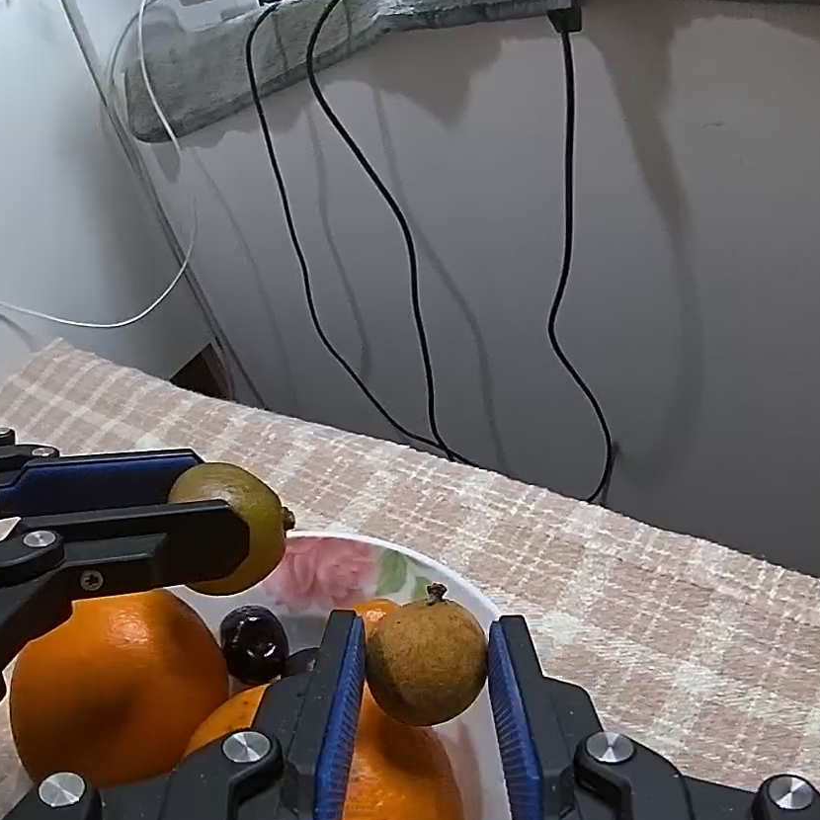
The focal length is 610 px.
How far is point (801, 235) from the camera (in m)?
0.248
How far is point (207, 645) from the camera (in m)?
0.158
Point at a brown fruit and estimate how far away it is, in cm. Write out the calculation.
Pixel: (424, 649)
Edge pixels: (382, 706), (472, 616)
Size in the image = √((472 - 382)² + (706 - 616)²) = 127 px
Actual size ≈ 2.6 cm
Depth = focal length · actual size / size in the image = 610 · 2.6 / 127 = 12.5 cm
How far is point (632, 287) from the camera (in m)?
0.337
